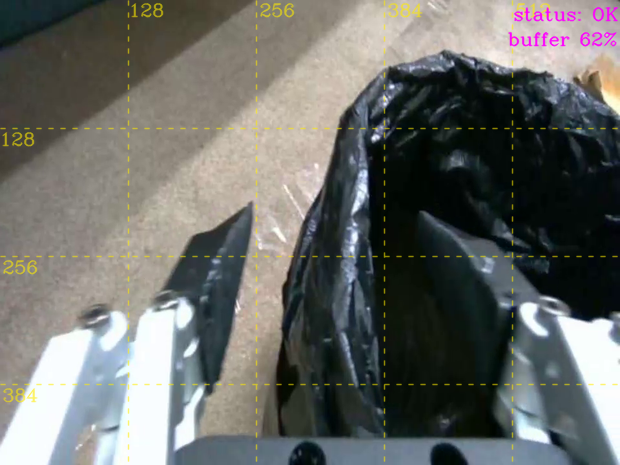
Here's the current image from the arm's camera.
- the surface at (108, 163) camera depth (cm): 45.1
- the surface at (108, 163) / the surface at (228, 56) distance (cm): 26.8
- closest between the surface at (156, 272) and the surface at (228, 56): surface at (156, 272)
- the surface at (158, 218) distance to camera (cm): 43.4
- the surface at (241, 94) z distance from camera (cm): 56.8
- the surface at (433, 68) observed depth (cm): 16.8
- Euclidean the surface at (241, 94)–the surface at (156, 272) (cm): 28.8
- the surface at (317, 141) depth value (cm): 56.2
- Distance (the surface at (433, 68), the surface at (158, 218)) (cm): 38.5
